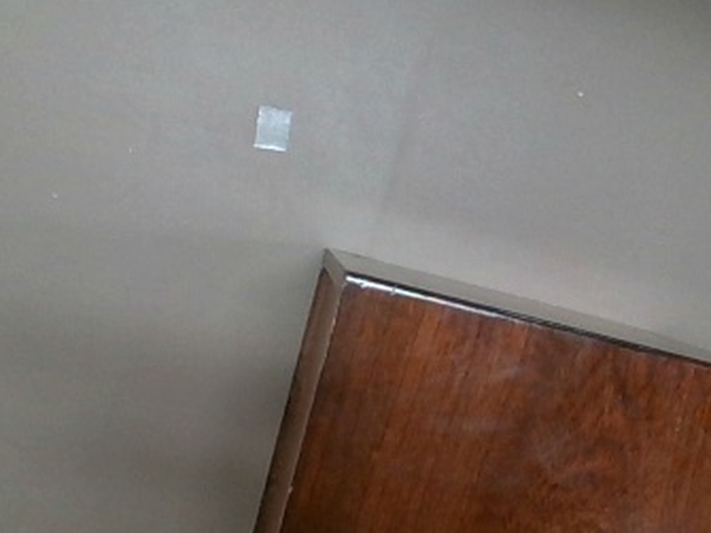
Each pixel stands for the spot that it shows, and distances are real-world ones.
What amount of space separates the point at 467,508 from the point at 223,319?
10.22 inches

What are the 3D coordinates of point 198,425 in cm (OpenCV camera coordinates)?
(-11.9, 12.0, 61.3)

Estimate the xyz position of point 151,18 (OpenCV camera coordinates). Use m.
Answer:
(-0.148, -0.180, 0.588)

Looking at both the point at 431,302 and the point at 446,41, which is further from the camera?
the point at 446,41

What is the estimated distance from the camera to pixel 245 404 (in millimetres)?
615

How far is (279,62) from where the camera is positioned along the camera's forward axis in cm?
60.0

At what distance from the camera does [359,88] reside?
60.7cm

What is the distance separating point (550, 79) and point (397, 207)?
0.485ft

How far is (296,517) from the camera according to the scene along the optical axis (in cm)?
41.0

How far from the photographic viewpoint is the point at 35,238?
0.592 meters

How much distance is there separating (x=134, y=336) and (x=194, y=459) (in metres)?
0.103

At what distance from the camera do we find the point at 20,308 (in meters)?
0.594

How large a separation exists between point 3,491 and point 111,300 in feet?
0.549

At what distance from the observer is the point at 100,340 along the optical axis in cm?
60.2

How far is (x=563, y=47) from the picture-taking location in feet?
2.035

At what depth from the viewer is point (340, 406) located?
0.408 m

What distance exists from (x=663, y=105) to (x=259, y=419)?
0.384 meters

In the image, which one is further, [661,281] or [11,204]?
[661,281]

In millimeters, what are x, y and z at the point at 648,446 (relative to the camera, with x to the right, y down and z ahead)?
(148, 92, 426)

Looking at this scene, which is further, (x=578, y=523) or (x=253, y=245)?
(x=253, y=245)

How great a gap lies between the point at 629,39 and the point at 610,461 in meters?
0.343

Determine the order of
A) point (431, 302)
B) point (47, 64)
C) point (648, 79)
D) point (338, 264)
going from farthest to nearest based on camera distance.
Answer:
point (648, 79) > point (47, 64) > point (338, 264) > point (431, 302)

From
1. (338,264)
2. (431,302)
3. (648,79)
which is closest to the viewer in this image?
(431,302)
